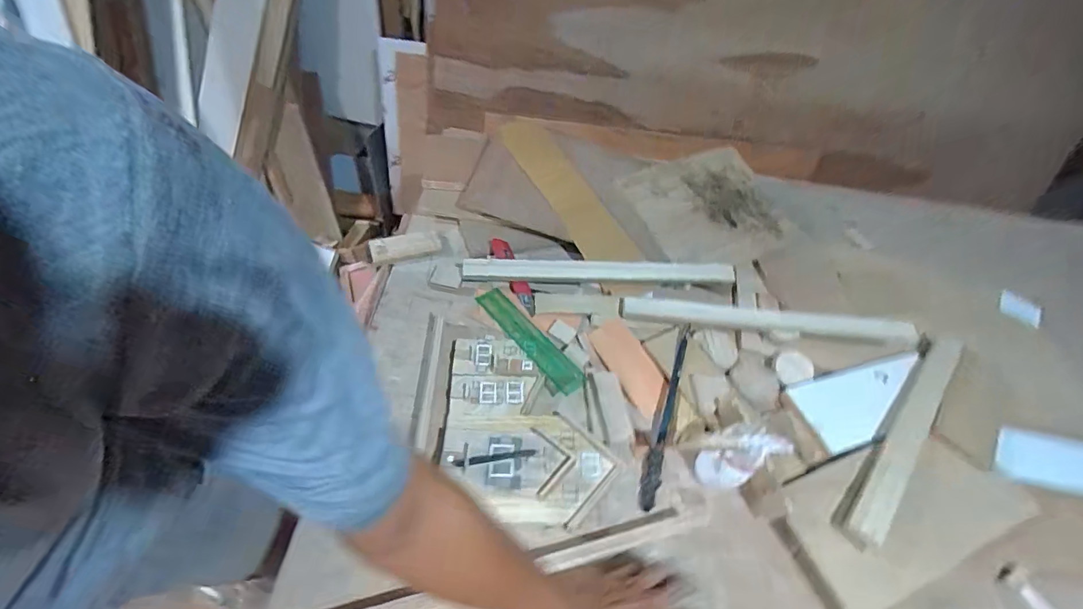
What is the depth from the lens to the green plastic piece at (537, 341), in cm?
74.9
